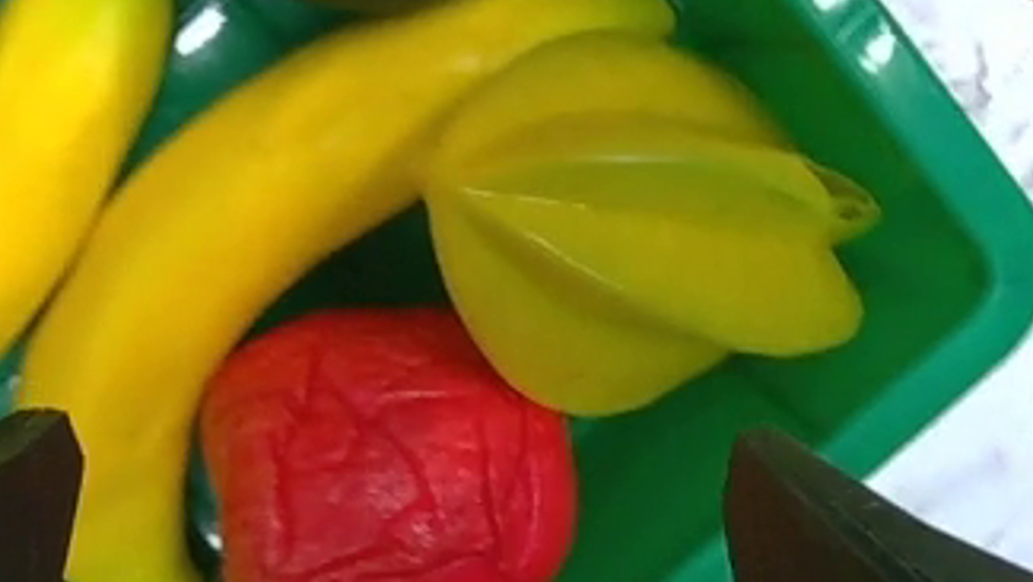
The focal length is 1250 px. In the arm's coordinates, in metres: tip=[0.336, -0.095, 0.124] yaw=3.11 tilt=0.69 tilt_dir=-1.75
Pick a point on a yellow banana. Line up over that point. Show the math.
Yellow banana: at (309, 154)
Going straight down, the gripper lands at: (359, 348)
Gap right in the image ≈ -0.007 m
Gap up in the image ≈ 0.032 m
Image right, in the arm's axes = (cos(yaw), sin(yaw)) = (cos(3.11), sin(3.11)) = (-1.000, 0.032)
Image up, in the arm's axes = (-sin(yaw), cos(yaw)) = (-0.032, -1.000)
Move = gap right × image right + gap up × image up = -0.007 × (-1.000, 0.032) + 0.032 × (-0.032, -1.000) = (0.006, -0.032) m
Goal = tip + move = (0.336, -0.095) + (0.006, -0.032) = (0.342, -0.127) m
Distance to move = √(0.006² + (-0.032)²) = 0.033 m
Lined up before the move (within 0.02 m)? 0.033 ≥ 0.02, so no
